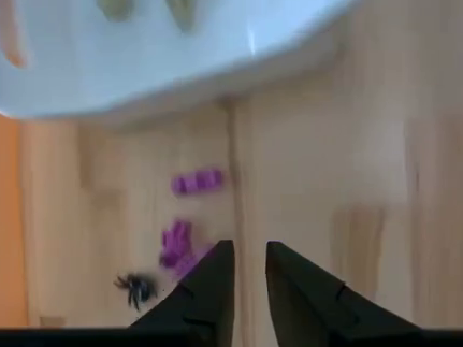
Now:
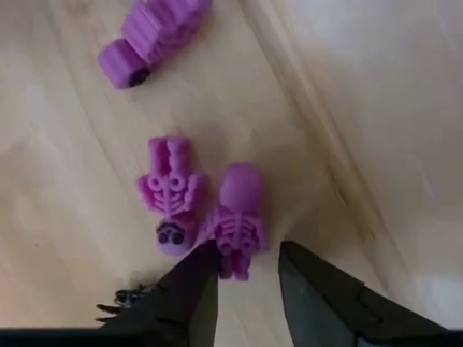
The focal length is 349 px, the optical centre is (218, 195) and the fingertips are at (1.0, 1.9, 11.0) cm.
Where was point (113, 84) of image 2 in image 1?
[171, 193]
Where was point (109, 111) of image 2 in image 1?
[164, 200]
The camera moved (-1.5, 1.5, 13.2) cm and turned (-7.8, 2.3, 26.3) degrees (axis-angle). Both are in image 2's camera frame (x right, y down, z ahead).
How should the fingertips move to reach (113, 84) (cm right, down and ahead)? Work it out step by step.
In image 1: (171, 193)
Lens distortion: small
Without the rotation = (171, 193) rotated by (7.8, -2.3, -26.3) degrees = (150, 171)
Parallax in y = 171 - 84 = 87 px
Pixels from centre = 171 - 195 = -24 px
Depth = (focal length × move down - pixels from centre × move ahead) / parallax = (349 × 1.5 - (-24) × 13.2) / 87 = (523.5 - (-316.8)) / 87 = 840.3 / 87 = 9.7 cm
Right of the camera = (x - centre x) × depth / focal length = (113 - 218) × 9.7 / 349 = -2.9 cm
Down from the camera = (y - centre y) × depth / focal length = (84 - 195) × 9.7 / 349 = -3.1 cm
From the fingertips = (right, down, depth) - fingertips = (-2.9, -3.1, 9.7) - (1.0, 1.9, 11.0) = (-3.9, -5.0, -1.3) cm
If I closed now, would that point be between the fingertips? no
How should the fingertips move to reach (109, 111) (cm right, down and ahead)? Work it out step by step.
In image 1: (164, 200)
Lens distortion: small
Without the rotation = (164, 200) rotated by (7.8, -2.3, -26.3) degrees = (147, 181)
Parallax in y = 181 - 111 = 70 px
Pixels from centre = 181 - 195 = -14 px
Depth = (focal length × move down - pixels from centre × move ahead) / parallax = (349 × 1.5 - (-14) × 13.2) / 70 = (523.5 - (-184.8)) / 70 = 708.3 / 70 = 10.1 cm
Right of the camera = (x - centre x) × depth / focal length = (109 - 218) × 10.1 / 349 = -3.2 cm
Down from the camera = (y - centre y) × depth / focal length = (111 - 195) × 10.1 / 349 = -2.4 cm
From the fingertips = (right, down, depth) - fingertips = (-3.2, -2.4, 10.1) - (1.0, 1.9, 11.0) = (-4.2, -4.3, -0.9) cm
If I closed now, would that point be between the fingertips? no
